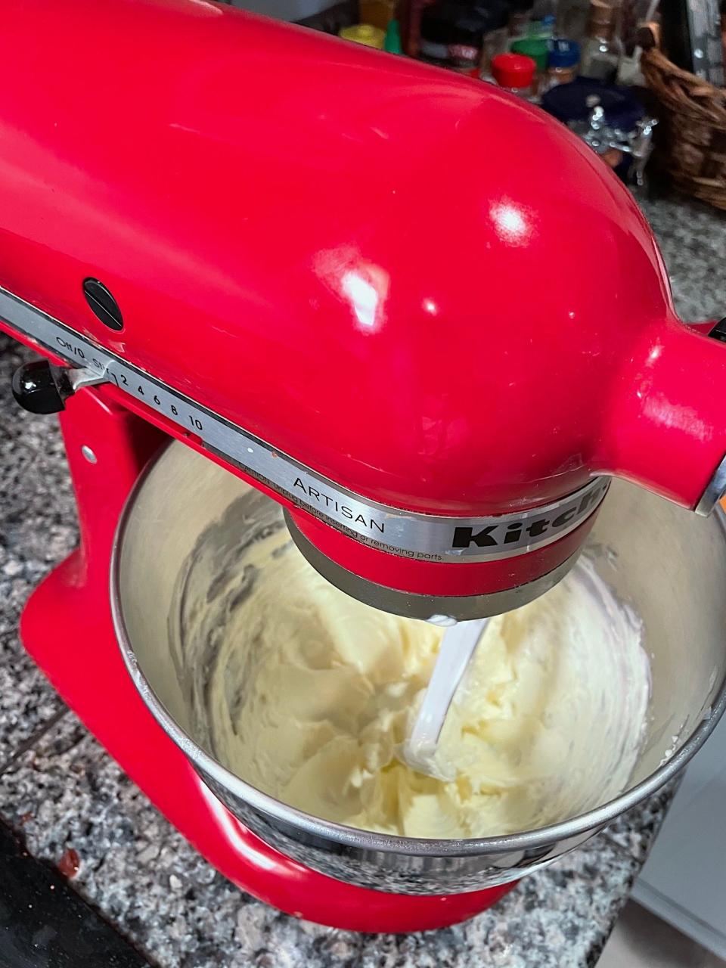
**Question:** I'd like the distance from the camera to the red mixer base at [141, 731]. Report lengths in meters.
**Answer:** 0.602

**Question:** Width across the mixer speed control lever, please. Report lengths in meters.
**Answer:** 0.019

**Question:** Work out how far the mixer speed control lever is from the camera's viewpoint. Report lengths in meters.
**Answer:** 0.470

